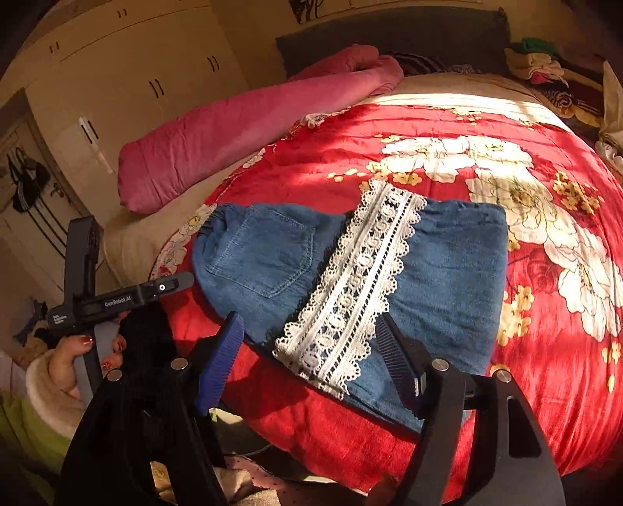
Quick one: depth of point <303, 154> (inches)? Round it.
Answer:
18 inches from the camera.
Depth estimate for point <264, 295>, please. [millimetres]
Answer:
235 millimetres, roughly.
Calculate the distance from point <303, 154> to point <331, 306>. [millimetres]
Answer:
About 360 millimetres apart.
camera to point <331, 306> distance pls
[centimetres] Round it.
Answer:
Estimated at 20 centimetres.
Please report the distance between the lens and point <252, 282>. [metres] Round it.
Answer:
The depth is 0.25 metres.
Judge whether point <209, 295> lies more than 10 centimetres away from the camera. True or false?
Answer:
true
